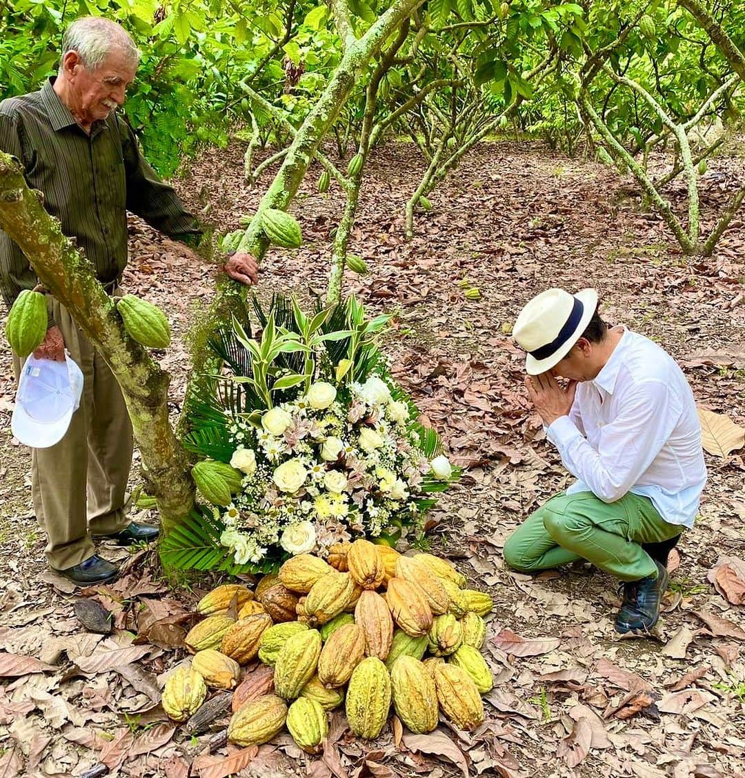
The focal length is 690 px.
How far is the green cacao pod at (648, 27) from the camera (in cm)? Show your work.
Opposite edges: (642, 16), (653, 39)
Real size ≈ 18.6 cm
Size in the image = √((653 - 642)² + (39 - 16)²) = 25 px
Depth = focal length · real size / size in the image = 690 · 18.6 / 25 = 513.4 cm
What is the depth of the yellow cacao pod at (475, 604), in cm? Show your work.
Opposite edges: (461, 591), (491, 610)
Real size ≈ 12.0 cm
Size in the image = √((491 - 461)² + (610 - 591)²) = 36 px
Depth = focal length · real size / size in the image = 690 · 12.0 / 36 = 230.0 cm
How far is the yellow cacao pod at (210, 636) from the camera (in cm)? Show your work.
Opposite edges: (227, 615), (190, 652)
Real size ≈ 16.0 cm
Size in the image = √((227 - 190)² + (652 - 615)²) = 52 px
Depth = focal length · real size / size in the image = 690 · 16.0 / 52 = 212.3 cm
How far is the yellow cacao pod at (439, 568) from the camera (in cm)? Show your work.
Opposite edges: (417, 553), (464, 586)
Real size ≈ 19.2 cm
Size in the image = √((464 - 417)² + (586 - 553)²) = 57 px
Depth = focal length · real size / size in the image = 690 · 19.2 / 57 = 232.4 cm
